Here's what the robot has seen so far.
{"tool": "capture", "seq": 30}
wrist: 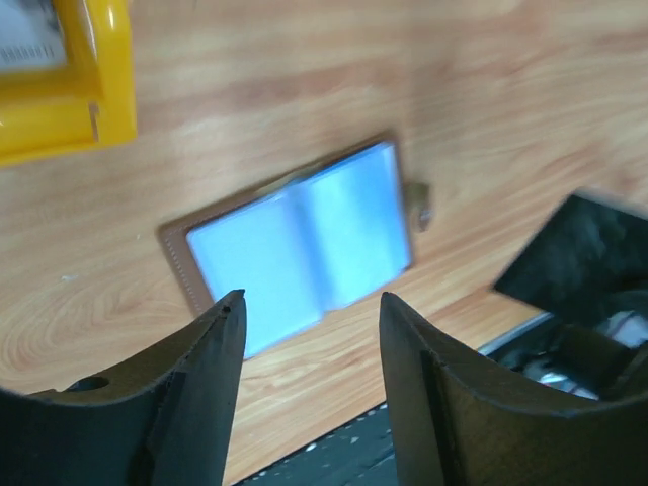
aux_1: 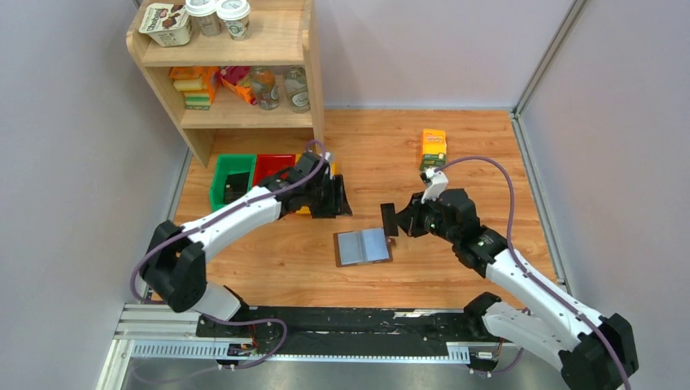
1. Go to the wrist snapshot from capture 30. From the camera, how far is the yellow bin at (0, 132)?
Roughly 14.6 centimeters
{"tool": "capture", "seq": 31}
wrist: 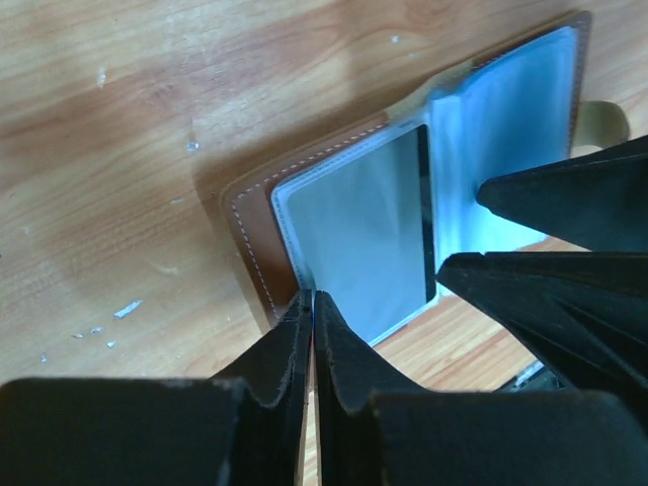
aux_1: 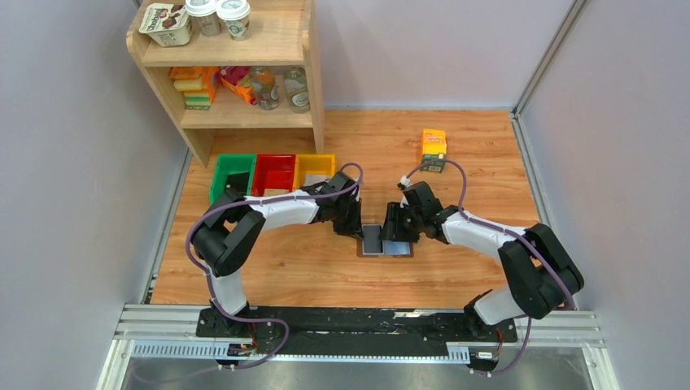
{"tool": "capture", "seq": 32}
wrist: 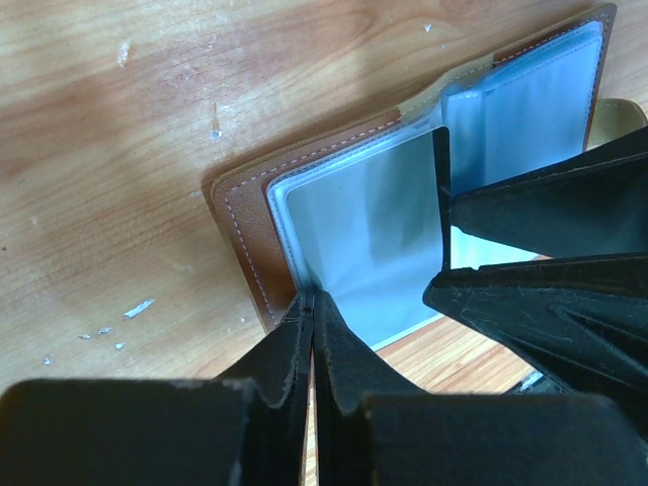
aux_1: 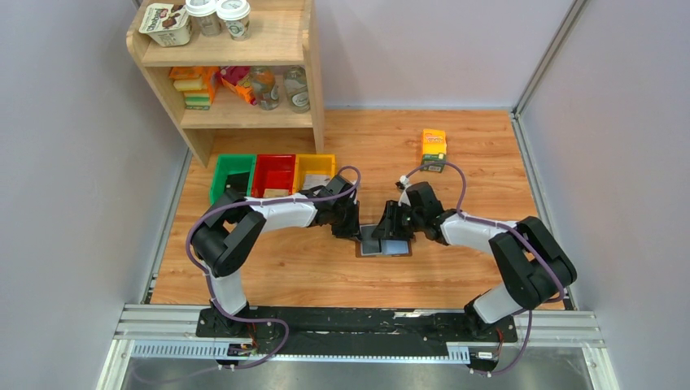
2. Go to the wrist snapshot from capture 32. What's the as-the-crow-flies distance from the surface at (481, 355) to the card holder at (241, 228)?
Roughly 18.9 centimeters
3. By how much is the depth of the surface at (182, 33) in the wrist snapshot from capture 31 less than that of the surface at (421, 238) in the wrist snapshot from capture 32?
5.4 centimeters
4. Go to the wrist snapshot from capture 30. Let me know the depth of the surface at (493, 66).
Roughly 30.7 centimeters
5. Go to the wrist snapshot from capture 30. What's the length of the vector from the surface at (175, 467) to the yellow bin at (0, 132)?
Roughly 13.7 centimeters
